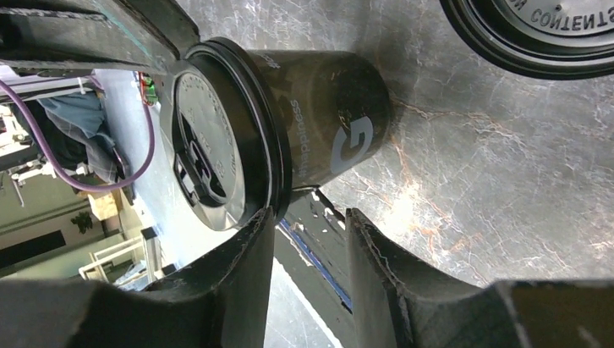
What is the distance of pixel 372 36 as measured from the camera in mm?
200

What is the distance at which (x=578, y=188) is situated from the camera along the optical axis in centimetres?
14.4

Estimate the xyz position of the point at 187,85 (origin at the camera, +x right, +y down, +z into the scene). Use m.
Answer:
(-0.051, -0.038, 0.157)

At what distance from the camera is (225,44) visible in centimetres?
14.7

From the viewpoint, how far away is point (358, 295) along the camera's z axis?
0.104 meters

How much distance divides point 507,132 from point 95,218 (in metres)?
6.223

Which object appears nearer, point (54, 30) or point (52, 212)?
point (54, 30)

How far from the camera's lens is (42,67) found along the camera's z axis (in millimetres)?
166

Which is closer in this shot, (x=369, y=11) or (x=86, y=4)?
(x=86, y=4)

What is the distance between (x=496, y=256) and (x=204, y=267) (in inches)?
6.12

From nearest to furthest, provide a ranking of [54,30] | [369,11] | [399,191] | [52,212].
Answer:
[54,30]
[369,11]
[399,191]
[52,212]

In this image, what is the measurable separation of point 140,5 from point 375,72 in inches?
5.00

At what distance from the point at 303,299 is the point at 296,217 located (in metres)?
0.090

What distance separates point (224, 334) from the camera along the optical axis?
0.066 meters

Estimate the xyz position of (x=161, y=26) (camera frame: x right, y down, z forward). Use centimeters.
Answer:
(-7.7, -7.8, 19.4)

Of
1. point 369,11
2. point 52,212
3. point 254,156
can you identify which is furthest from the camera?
point 52,212

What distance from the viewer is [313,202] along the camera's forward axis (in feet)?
0.970

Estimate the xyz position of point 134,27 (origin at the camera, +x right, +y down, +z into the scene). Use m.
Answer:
(-0.076, -0.064, 0.161)

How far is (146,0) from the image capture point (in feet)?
0.611

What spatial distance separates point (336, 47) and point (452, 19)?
102 mm

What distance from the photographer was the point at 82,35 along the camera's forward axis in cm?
16.5

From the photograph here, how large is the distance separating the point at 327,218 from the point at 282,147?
15.6 centimetres
